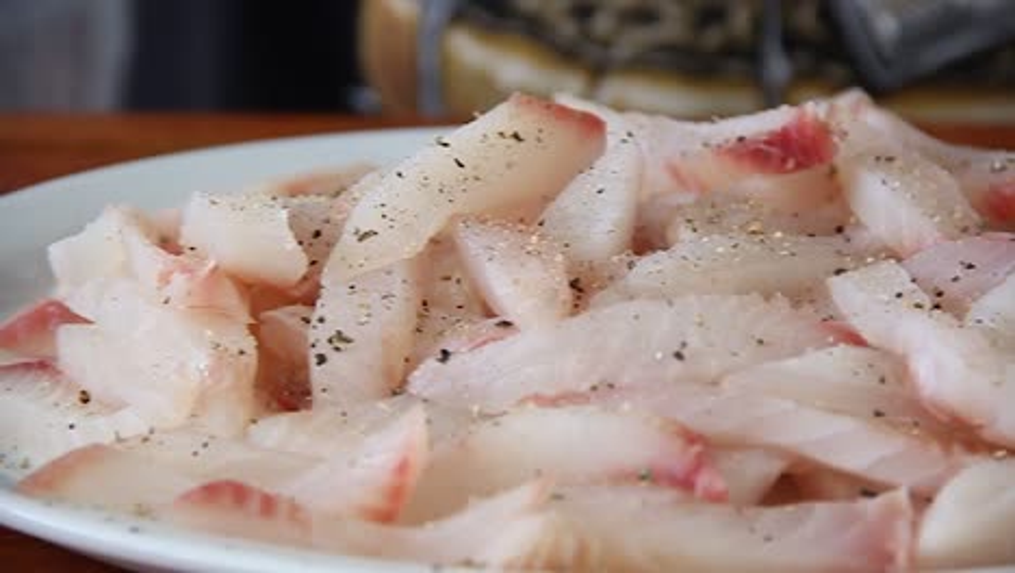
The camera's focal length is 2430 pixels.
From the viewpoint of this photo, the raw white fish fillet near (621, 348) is 45.8 cm away.
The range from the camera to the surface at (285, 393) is 48.9 cm.
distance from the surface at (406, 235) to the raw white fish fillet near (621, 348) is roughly 6.6 cm
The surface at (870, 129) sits 57.8 cm from the camera.
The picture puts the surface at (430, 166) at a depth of 51.8 cm.
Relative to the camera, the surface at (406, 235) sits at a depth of 50.4 cm.
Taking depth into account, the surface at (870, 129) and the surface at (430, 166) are 12.0 cm apart.
